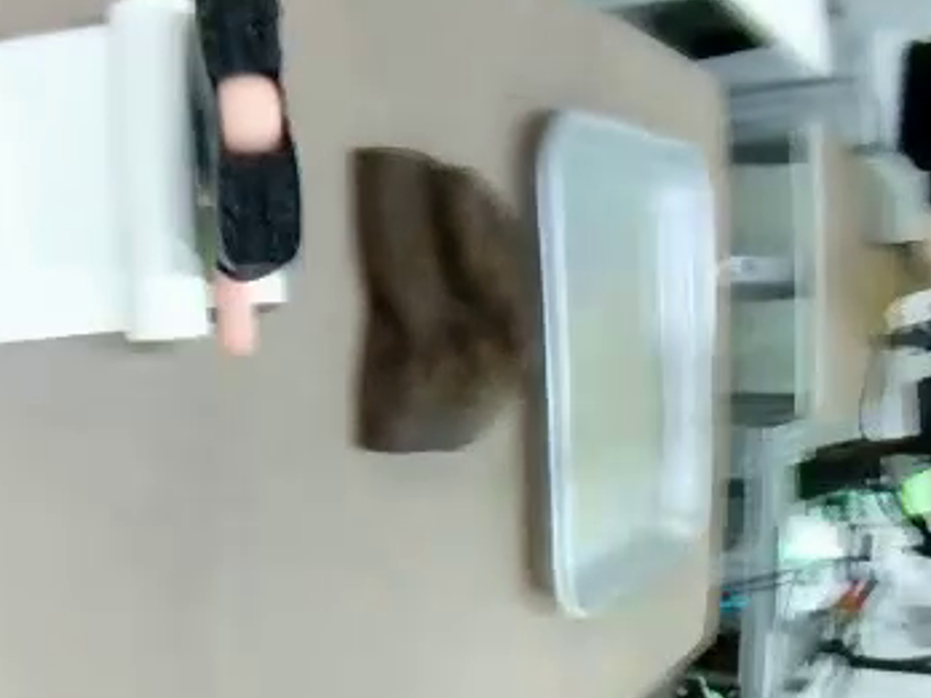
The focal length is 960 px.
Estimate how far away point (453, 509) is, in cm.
58.6
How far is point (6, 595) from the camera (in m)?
0.35
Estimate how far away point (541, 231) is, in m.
0.63
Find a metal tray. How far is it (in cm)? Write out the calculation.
Position in the image: (622, 188)
Edge pixels: (627, 124), (627, 595)
Apparent size = 595 - 124 = 471 px
Physical size ~ 37.3 cm
Depth = focal length * physical size / apparent size = 960 * 37.3 / 471 = 76.0 cm
